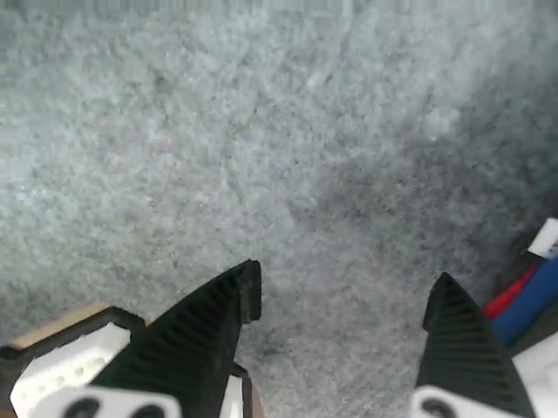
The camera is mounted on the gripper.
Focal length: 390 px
What's the range from the camera to the surface at <341, 297>? Report lengths in cm. Return JSON.
Answer:
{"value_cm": 16.5}
Which is nearer in depth, the surface at <155, 365> or the surface at <237, 222>? Return JSON.
Answer:
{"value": "surface at <155, 365>"}
Which is further off, the surface at <51, 115> or the surface at <160, 300>? Return JSON.
Answer:
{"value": "surface at <160, 300>"}
How far away does the surface at <87, 142> sit from the point where this was shot? Report lengths in cm. Return JSON.
Answer:
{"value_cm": 13.8}
